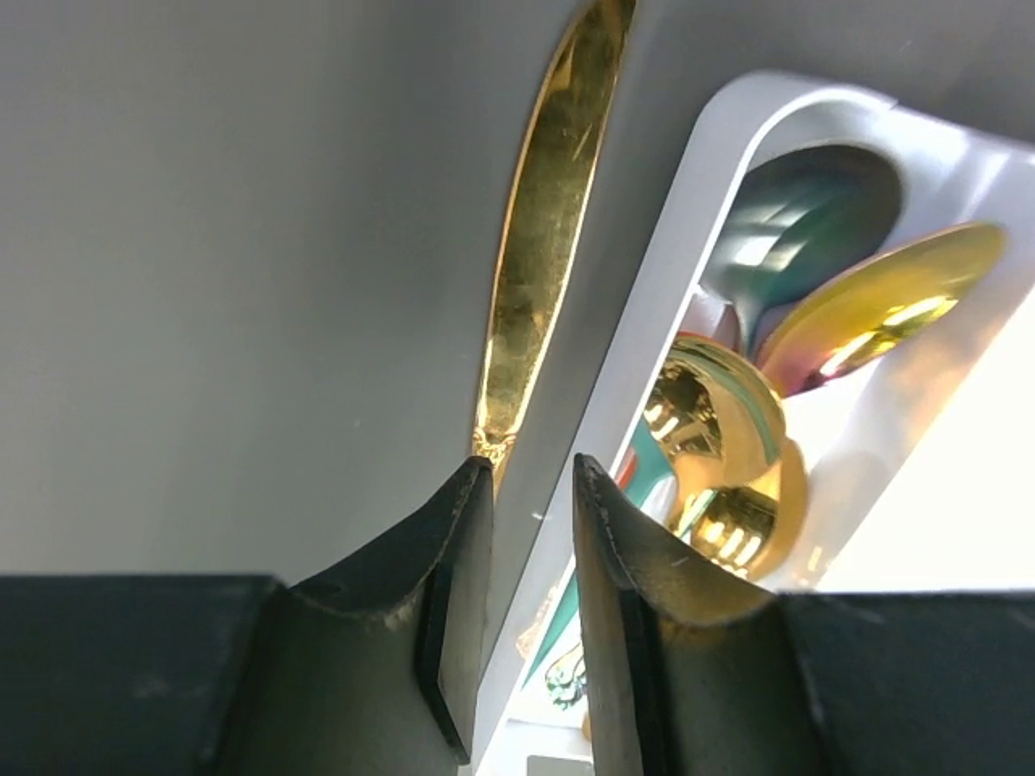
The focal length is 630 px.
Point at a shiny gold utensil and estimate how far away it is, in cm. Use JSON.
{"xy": [570, 117], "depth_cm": 15.1}
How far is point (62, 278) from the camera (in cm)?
16.7
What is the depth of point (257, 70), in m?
0.143
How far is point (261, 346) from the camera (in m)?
0.180
